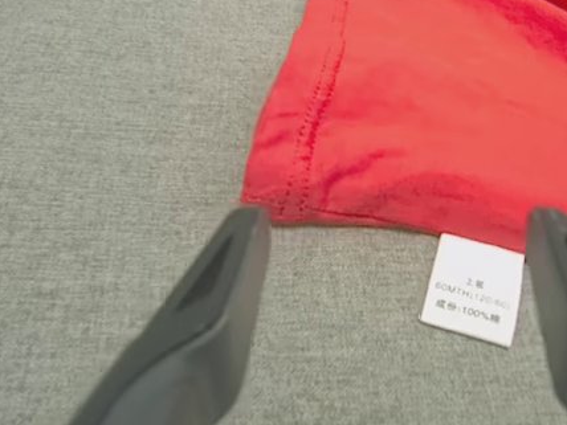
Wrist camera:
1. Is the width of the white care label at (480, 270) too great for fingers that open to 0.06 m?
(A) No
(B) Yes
A
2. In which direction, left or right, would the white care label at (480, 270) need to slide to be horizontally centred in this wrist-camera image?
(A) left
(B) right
A
